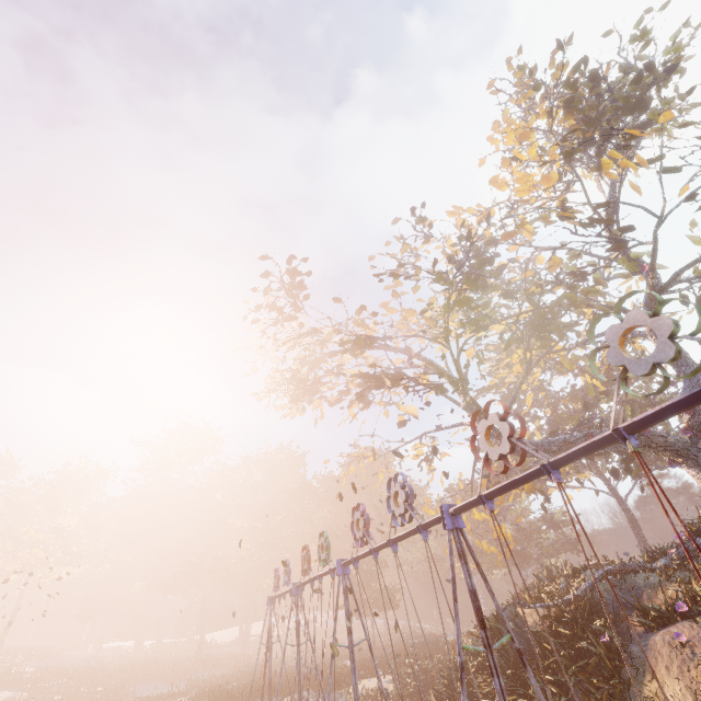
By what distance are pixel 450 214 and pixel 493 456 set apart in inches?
829

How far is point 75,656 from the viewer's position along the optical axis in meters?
55.8

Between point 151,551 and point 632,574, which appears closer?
point 632,574

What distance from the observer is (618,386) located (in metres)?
4.03

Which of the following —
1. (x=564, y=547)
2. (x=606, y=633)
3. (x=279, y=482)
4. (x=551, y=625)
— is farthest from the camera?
(x=279, y=482)

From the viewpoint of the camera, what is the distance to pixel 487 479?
5883 millimetres

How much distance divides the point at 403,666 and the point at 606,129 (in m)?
36.4

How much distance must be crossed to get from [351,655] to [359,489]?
5135cm

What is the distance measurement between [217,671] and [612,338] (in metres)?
63.2

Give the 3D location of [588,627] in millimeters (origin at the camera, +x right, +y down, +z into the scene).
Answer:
(8093, 9395, 11906)

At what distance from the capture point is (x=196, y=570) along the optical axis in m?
55.9

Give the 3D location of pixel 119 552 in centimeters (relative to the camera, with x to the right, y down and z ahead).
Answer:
(-4827, 4231, 7338)

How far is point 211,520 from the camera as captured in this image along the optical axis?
61.0 m

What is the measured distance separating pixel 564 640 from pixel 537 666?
1255 mm

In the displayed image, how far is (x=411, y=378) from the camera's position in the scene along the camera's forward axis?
19844 millimetres

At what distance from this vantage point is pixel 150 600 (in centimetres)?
6312

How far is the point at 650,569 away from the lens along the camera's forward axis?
13133 mm

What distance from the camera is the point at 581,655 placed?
1141 centimetres

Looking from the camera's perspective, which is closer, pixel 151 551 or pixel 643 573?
pixel 643 573

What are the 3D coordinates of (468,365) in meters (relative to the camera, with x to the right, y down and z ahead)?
(5.84, 0.73, 17.39)

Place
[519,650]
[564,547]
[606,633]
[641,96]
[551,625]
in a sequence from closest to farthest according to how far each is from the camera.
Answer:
[519,650] → [606,633] → [551,625] → [641,96] → [564,547]

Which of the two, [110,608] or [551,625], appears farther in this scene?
[110,608]

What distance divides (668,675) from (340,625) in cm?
8308
